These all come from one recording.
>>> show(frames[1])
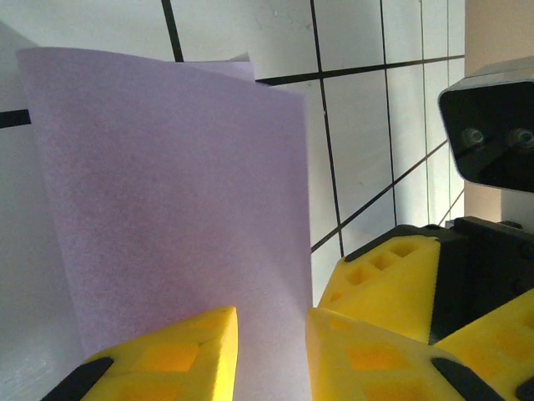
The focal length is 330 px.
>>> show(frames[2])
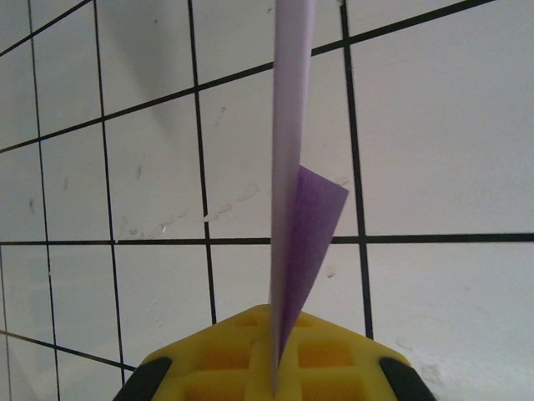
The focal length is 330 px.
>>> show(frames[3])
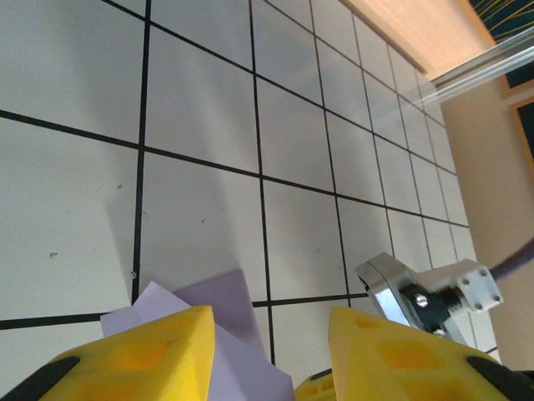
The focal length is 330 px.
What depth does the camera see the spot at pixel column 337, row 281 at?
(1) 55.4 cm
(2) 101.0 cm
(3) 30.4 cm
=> 3
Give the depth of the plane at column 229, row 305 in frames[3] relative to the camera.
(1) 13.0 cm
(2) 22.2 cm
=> 2
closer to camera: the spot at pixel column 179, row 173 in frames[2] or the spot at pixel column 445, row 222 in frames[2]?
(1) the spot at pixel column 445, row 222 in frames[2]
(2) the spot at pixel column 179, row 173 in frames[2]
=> 1
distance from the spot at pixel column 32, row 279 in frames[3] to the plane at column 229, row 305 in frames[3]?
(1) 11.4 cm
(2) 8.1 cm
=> 1
